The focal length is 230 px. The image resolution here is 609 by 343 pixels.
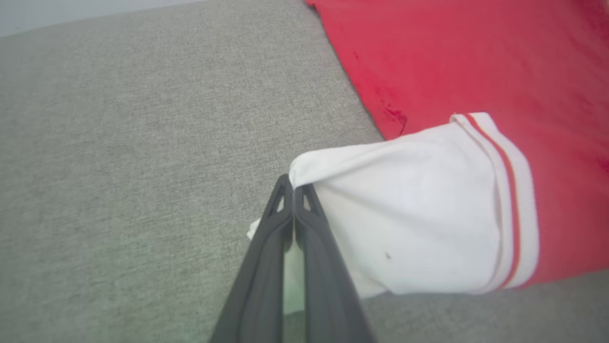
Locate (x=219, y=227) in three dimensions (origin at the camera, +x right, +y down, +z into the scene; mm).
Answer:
(-42, 32, 115)

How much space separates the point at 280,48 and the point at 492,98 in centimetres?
17.8

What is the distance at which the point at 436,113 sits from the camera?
0.17m

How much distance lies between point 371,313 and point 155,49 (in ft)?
0.82

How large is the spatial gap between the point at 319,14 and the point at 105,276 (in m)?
0.27

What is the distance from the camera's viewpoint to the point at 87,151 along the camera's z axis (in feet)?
0.45

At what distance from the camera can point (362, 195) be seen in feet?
0.34

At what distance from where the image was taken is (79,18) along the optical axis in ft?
0.90

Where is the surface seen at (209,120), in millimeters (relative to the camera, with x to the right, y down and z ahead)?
(-63, -28, 152)

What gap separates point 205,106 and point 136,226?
0.09 meters

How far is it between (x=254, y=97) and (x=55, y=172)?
127 mm

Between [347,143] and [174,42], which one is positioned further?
[174,42]

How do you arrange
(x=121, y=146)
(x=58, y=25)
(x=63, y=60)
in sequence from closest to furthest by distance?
(x=121, y=146) → (x=63, y=60) → (x=58, y=25)

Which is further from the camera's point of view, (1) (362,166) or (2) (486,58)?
(2) (486,58)

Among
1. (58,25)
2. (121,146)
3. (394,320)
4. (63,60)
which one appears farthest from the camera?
(58,25)

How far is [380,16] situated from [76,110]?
10.80 inches

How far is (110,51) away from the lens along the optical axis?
0.20 meters

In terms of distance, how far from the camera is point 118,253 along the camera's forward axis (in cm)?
10.7

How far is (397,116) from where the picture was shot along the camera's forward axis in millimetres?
160

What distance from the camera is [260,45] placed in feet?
0.67

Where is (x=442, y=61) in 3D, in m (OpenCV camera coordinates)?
(0.124, -0.091, 0.208)

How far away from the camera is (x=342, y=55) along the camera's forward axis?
195 millimetres

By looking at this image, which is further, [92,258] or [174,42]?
[174,42]
